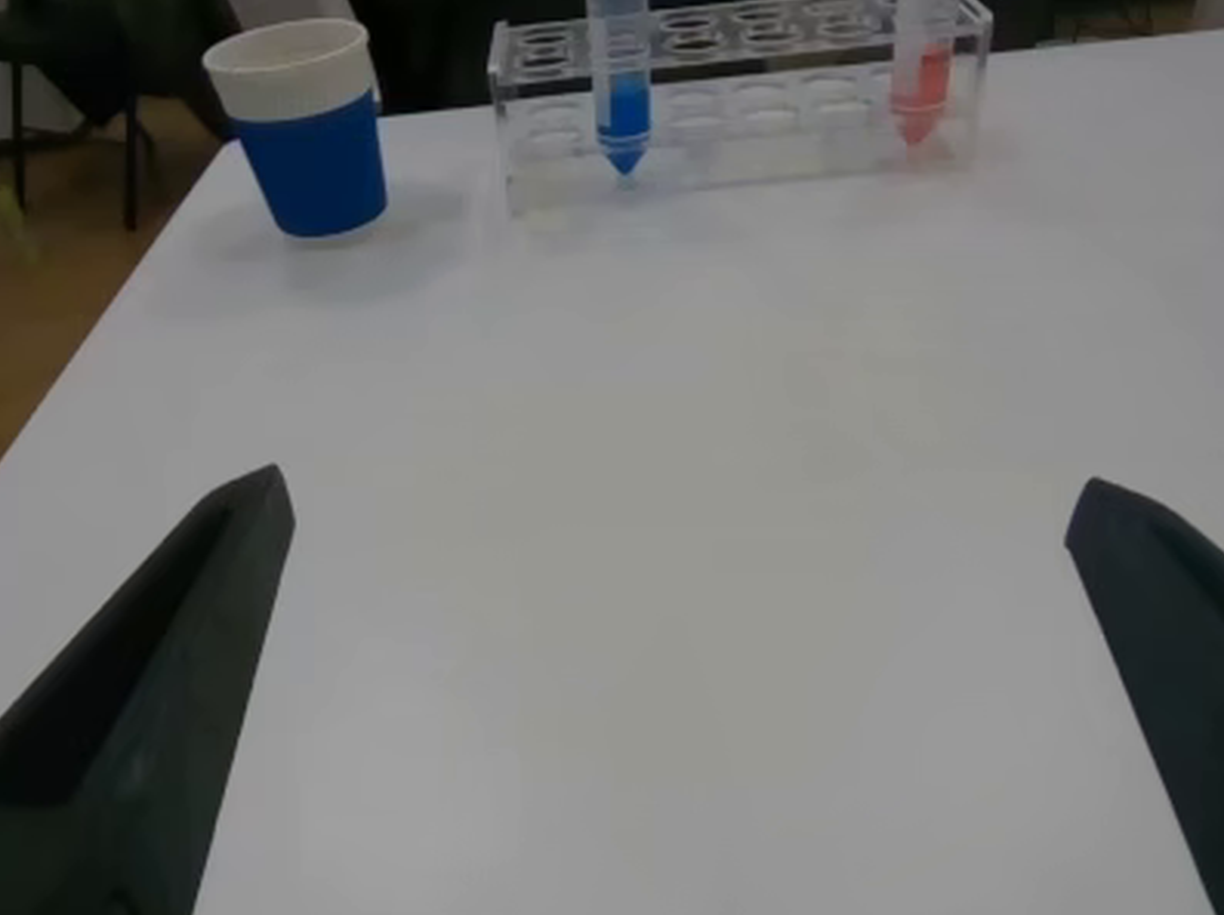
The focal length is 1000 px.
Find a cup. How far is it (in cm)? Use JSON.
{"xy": [291, 69], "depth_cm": 43.7}
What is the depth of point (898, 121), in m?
0.495
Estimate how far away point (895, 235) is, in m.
0.459
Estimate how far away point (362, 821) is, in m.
0.260
